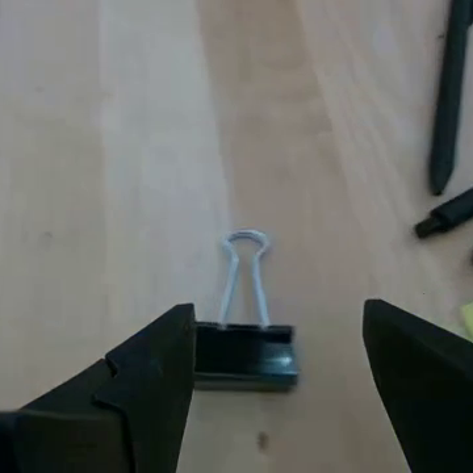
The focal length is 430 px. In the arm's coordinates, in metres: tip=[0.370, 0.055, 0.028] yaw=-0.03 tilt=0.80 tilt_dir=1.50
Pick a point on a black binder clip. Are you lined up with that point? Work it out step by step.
Black binder clip: pixel (245, 358)
Where the gripper would land if lowered vertically: (267, 337)
Offset right in the picture ≈ -0.007 m
Offset up in the picture ≈ -0.006 m
Picture right, in the arm's axes = (cos(yaw), sin(yaw)) = (cos(-0.03), sin(-0.03)) = (1.000, -0.030)
Picture up, in the arm's axes = (-sin(yaw), cos(yaw)) = (0.030, 1.000)
Move = offset right · picture right + offset up · picture up = -0.007 · (1.000, -0.030) + (-0.006) · (0.030, 1.000) = (-0.007, -0.006) m
New position = tip + move = (0.370, 0.055) + (-0.007, -0.006) = (0.363, 0.049) m
Length of the move = √((-0.007)² + (-0.006)²) = 0.009 m
Lined up (within 0.02 m)? 0.009 < 0.02, so yes
